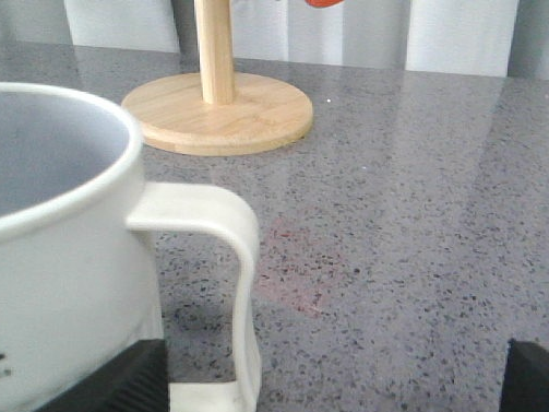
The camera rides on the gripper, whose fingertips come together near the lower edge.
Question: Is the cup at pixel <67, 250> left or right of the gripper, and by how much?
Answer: Left: 54 mm.

